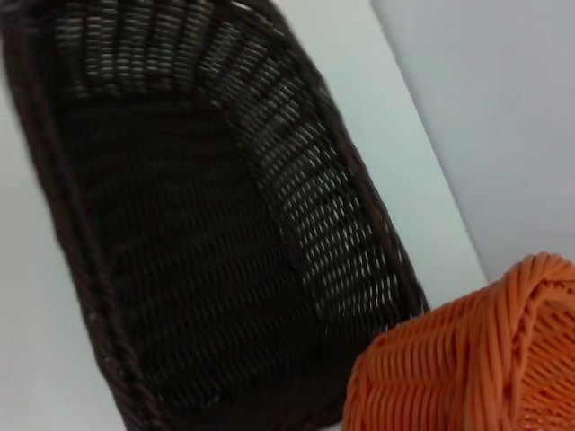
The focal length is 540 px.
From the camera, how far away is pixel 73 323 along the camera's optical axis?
1.073 feet

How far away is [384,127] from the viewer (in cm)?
54.7

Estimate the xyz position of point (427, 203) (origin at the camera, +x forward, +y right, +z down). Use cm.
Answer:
(53.6, 13.1, -1.3)

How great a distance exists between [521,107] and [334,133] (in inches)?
8.14

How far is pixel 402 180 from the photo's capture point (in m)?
0.530

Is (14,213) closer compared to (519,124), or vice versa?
(14,213)

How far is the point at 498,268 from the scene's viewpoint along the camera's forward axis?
0.543 meters

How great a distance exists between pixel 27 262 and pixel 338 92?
1.057 feet

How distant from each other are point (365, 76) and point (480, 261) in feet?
0.727

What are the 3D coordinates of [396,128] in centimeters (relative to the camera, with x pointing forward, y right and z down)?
(55.5, 10.5, -9.0)

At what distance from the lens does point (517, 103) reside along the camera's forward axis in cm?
49.7

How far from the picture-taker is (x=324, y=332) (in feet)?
1.317

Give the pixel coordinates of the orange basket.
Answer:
(468, 360)

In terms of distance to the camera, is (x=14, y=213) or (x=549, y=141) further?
(x=549, y=141)

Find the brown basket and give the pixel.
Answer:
[198, 252]

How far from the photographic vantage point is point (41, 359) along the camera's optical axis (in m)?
0.312

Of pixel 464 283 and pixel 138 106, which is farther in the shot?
pixel 464 283

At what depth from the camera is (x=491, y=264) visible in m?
0.543

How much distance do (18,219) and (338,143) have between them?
215 millimetres
